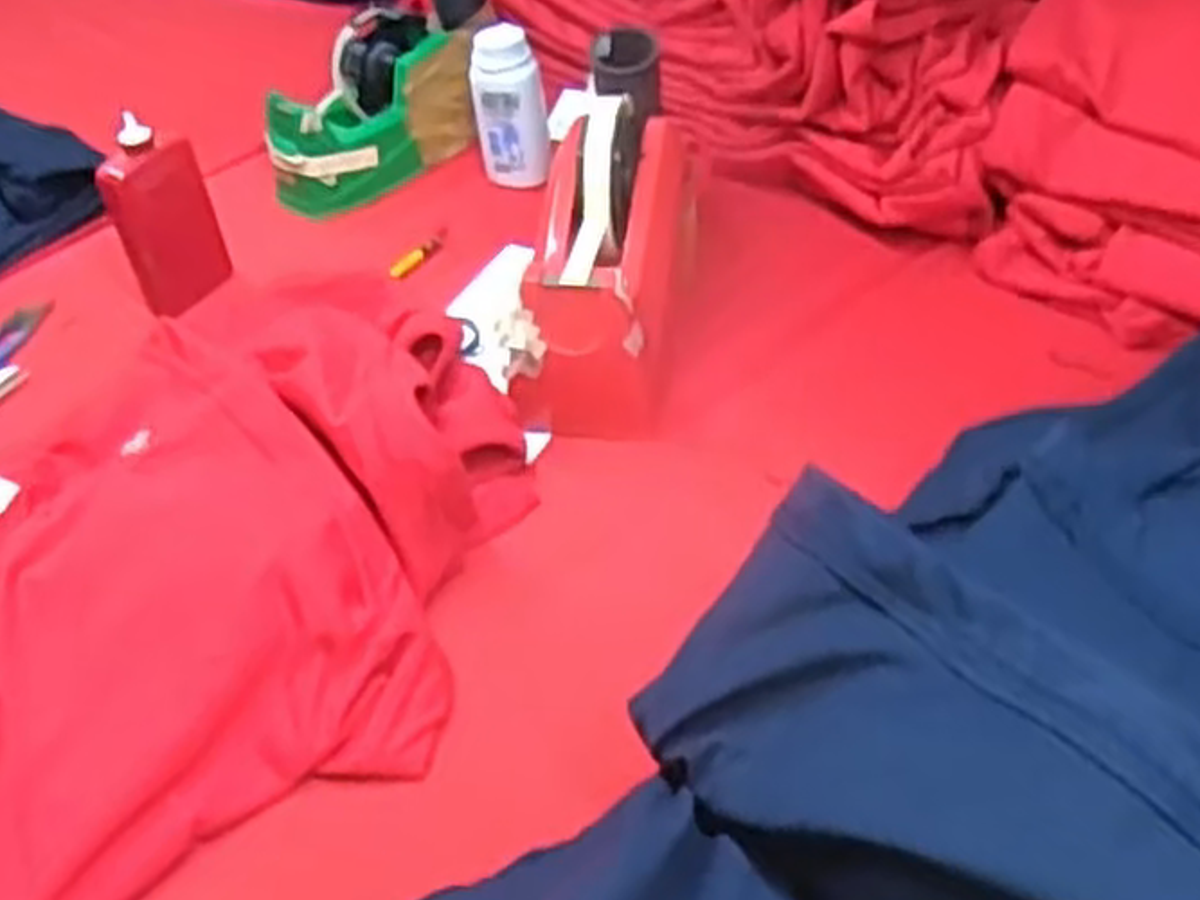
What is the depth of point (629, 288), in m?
0.692
